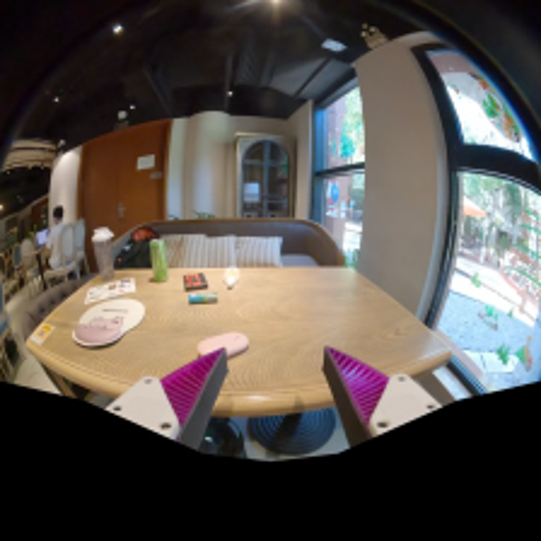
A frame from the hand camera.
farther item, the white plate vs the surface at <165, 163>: The surface at <165, 163>.
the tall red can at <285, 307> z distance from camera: Not in the image.
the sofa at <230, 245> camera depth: 1586 millimetres.
